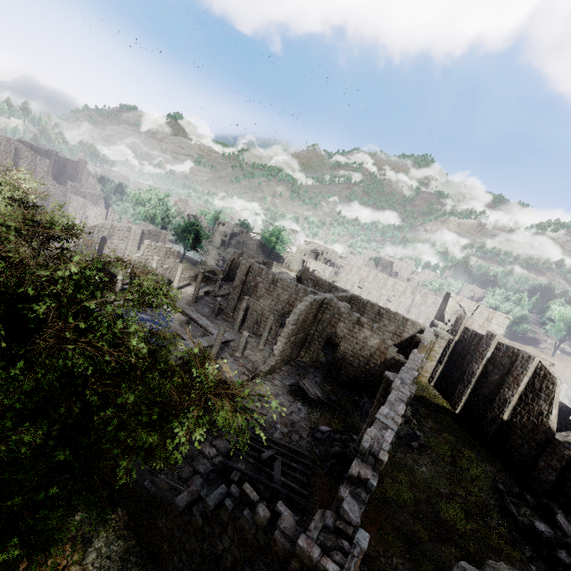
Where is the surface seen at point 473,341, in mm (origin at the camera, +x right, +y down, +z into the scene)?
(19200, 5701, 29188)

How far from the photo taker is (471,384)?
27062mm

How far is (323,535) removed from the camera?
7.11m

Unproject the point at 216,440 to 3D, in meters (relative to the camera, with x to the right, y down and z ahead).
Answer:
(-3.78, 8.46, 15.61)

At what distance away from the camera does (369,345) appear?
84.2 feet

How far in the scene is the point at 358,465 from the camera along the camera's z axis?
27.3ft

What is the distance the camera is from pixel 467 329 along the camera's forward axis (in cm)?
3066

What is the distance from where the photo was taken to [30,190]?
1752cm

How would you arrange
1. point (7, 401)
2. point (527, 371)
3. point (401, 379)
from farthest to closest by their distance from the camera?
point (527, 371) → point (401, 379) → point (7, 401)

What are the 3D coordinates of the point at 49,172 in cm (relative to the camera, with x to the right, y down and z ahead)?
(-3960, -1894, 4791)

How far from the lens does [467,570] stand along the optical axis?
1102 centimetres

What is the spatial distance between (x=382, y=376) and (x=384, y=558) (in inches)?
552

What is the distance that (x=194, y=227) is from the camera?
52062 mm

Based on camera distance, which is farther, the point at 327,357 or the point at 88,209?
the point at 88,209

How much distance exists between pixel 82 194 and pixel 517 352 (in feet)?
223

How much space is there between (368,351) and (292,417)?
32.0ft

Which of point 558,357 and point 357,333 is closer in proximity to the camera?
point 357,333

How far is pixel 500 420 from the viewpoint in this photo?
75.5 feet

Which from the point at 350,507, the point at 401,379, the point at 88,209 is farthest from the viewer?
the point at 88,209

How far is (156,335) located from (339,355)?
20388 millimetres

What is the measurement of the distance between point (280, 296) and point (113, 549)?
22.6 meters

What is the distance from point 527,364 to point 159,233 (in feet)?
160

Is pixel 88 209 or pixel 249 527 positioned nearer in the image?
pixel 249 527
